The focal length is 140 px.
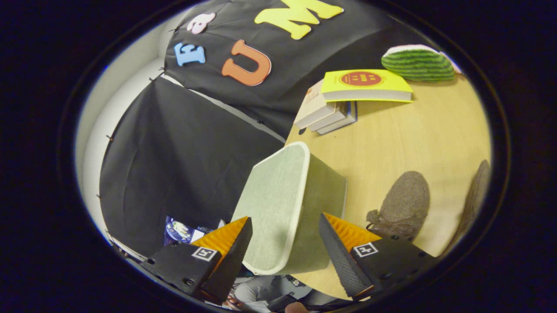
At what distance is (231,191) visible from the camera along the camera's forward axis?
1013 millimetres

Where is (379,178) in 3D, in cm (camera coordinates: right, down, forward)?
(20.8, 4.1, 25.9)

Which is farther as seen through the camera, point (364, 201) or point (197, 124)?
point (197, 124)

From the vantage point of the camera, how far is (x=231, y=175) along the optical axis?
1.011 metres

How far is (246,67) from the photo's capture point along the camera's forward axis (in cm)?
63.5

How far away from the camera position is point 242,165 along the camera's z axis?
40.73 inches

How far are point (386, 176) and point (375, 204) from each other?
0.072 meters

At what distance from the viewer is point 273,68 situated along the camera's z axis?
1.996 ft

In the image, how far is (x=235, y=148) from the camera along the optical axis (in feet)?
3.323

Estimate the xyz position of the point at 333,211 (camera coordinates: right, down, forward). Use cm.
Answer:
(10.1, 11.3, 26.1)

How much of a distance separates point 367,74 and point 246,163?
0.971 metres

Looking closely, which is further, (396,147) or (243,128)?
(243,128)

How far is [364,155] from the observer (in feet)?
1.075

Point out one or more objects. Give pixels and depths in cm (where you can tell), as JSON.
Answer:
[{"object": "wooden table", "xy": [391, 143], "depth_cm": 26.8}, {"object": "grey-brown felt shoe", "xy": [404, 204]}, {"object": "storage box", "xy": [278, 195]}, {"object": "watermelon-slice cushion", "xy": [417, 64]}, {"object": "yellow book", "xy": [366, 84], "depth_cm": 29.6}]

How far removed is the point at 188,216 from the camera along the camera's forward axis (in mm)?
860

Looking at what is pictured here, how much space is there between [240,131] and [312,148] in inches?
26.40

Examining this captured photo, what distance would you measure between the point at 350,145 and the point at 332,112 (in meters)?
0.129

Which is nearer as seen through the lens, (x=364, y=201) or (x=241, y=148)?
(x=364, y=201)
